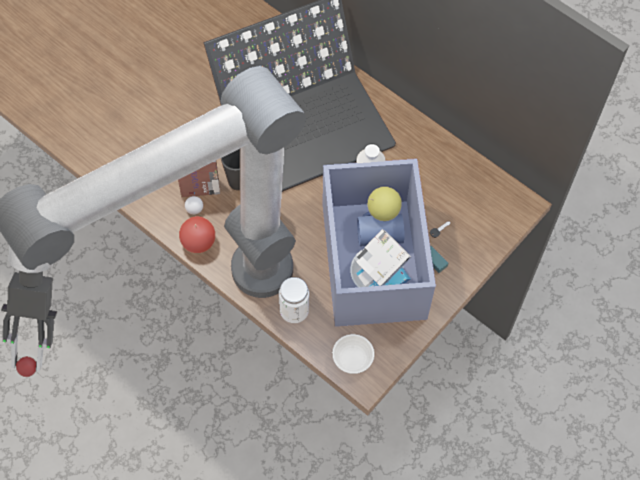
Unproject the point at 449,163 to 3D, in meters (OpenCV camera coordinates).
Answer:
(0.298, -0.176, 2.661)

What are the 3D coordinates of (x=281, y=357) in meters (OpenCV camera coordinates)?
(-0.112, 0.342, 3.363)

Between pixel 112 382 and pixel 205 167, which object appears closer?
pixel 205 167

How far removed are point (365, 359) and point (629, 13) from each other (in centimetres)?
207.2

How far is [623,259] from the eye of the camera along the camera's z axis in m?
3.523

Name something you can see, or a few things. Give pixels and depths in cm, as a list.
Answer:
- mug (375, 226): 250.8 cm
- jar (294, 300): 237.7 cm

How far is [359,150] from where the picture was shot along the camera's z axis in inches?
104.72

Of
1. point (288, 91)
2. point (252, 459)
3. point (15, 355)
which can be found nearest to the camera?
point (15, 355)

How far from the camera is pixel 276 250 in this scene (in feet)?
7.699

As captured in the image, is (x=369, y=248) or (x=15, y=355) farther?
(x=369, y=248)

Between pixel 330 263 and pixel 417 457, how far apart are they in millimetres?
984

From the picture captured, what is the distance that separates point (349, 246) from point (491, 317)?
92.5 centimetres

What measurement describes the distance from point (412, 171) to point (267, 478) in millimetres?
1136

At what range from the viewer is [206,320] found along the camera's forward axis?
341.4 cm

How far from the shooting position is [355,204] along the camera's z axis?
8.536 ft

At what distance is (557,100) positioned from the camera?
7.833 ft

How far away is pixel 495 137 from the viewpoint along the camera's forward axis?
8.697 ft

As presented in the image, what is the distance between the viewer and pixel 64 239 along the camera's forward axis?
2.025m
